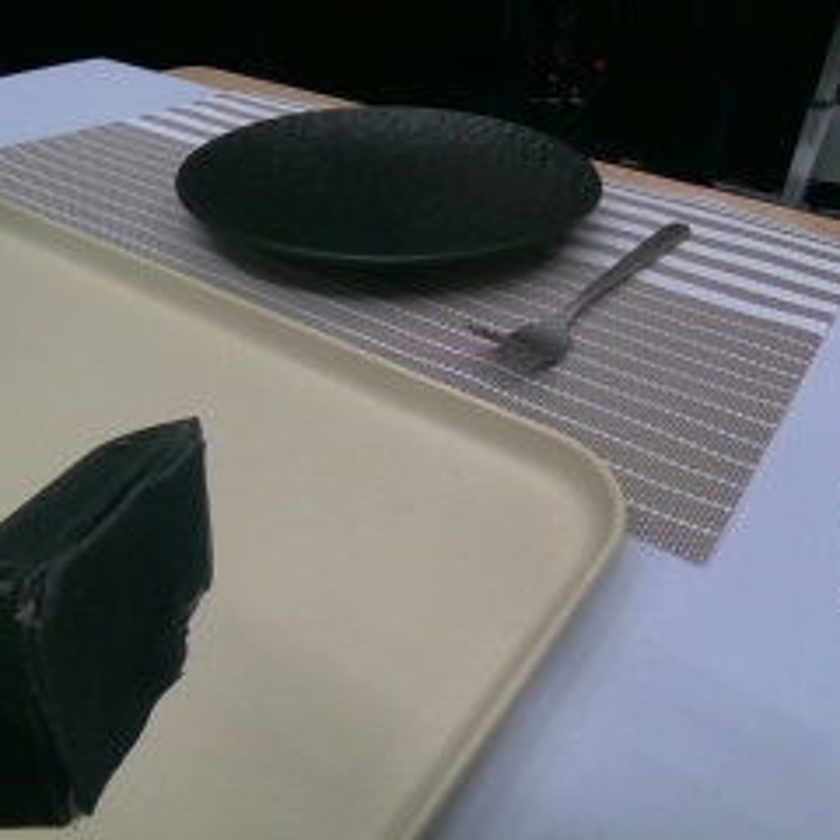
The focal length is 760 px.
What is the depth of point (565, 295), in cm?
32.9
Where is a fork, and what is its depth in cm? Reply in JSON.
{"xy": [540, 341], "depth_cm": 29.5}
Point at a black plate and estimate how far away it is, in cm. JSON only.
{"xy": [348, 183], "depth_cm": 40.0}
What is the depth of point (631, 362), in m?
0.29
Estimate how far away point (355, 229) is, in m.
0.35
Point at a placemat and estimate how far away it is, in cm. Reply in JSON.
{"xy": [673, 383], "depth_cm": 28.2}
